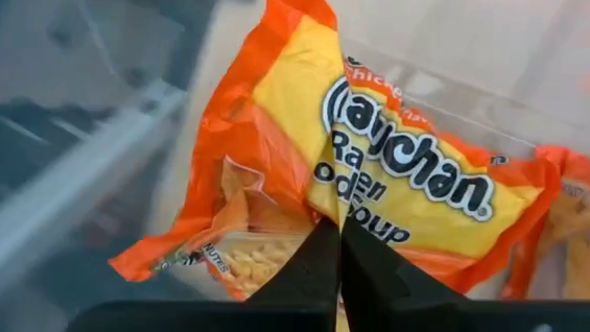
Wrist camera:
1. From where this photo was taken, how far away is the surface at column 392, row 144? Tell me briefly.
Close to 10.3 centimetres.
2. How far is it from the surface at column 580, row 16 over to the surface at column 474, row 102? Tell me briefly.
Roughly 4.7 centimetres.
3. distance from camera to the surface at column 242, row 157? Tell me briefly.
About 10.8 centimetres.
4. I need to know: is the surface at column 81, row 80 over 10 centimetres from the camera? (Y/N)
Y
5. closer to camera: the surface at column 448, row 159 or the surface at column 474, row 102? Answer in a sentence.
The closer one is the surface at column 448, row 159.
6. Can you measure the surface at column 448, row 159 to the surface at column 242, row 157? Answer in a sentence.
It's about 6.5 centimetres.
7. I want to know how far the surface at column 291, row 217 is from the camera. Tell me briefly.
Depth: 10.5 centimetres.
